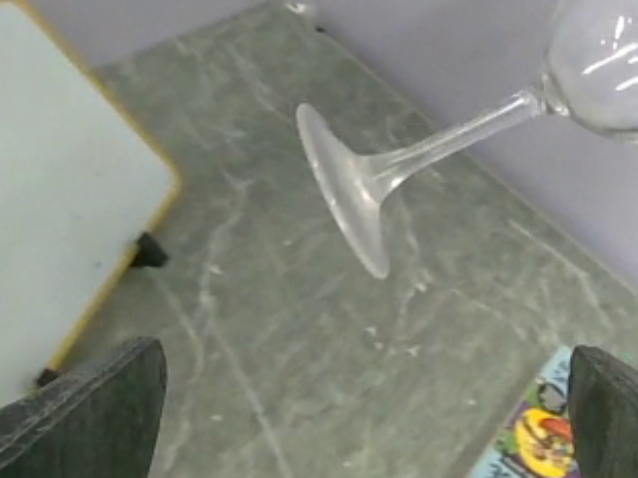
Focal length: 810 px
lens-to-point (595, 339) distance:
779 mm.
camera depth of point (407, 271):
766 mm.
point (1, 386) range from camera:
553 mm.
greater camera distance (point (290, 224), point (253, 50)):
Point (253, 50).
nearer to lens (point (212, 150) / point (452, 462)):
Point (452, 462).
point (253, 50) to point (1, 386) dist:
494 mm.
